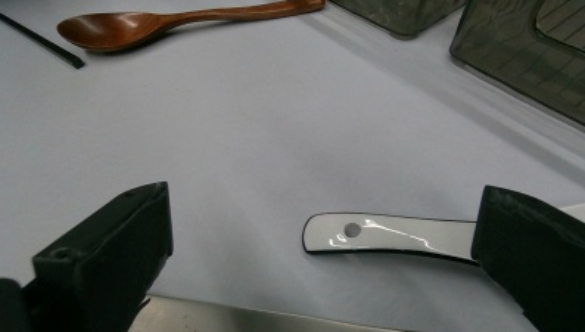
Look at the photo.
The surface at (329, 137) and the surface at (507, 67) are 98 millimeters apart.
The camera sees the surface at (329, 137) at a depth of 161 millimeters.
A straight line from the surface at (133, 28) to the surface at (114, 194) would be 128 millimeters long.
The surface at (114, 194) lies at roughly 149 millimeters from the camera.
